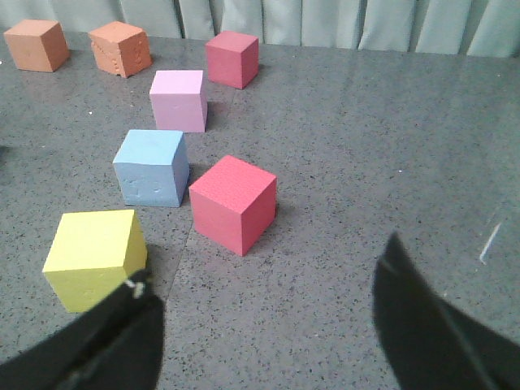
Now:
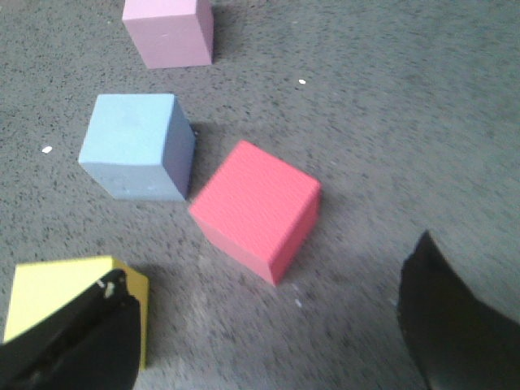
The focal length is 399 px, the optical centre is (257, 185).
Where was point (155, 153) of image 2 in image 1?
[168, 158]
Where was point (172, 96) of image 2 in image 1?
[181, 132]
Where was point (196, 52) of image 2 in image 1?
[195, 121]
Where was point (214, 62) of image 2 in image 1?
[206, 131]
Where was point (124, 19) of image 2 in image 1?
[151, 93]
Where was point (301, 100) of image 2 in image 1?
[266, 154]
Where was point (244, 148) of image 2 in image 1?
[228, 158]
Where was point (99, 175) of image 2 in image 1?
[123, 177]
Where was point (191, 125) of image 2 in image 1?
[187, 163]
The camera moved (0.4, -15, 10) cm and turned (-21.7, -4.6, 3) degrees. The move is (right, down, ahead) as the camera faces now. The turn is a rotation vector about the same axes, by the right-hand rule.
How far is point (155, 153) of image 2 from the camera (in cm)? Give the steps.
In image 1: (168, 158)
Lens distortion: small
Corrected for the turn = (168, 158) rotated by (21.7, 4.6, -3) degrees = (189, 0)
Disparity in y = 0 - 153 = -153 px
Pixels from centre = 0 - 185 = -185 px
Depth = (focal length * move down - pixels from centre * move ahead) / disparity = (399 * (-15) - (-185) * 10) / (-153) = (-5985 - (-1850)) / (-153) = -4135 / (-153) = 27.0 cm
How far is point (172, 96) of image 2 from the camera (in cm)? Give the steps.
In image 1: (181, 132)
Lens distortion: small
Corrected for the turn = (181, 132) rotated by (21.7, 4.6, -3) degrees = (199, -33)
Disparity in y = -33 - 96 = -129 px
Pixels from centre = -33 - 185 = -218 px
Depth = (focal length * move down - pixels from centre * move ahead) / disparity = (399 * (-15) - (-218) * 10) / (-129) = (-5985 - (-2180)) / (-129) = -3805 / (-129) = 29.5 cm
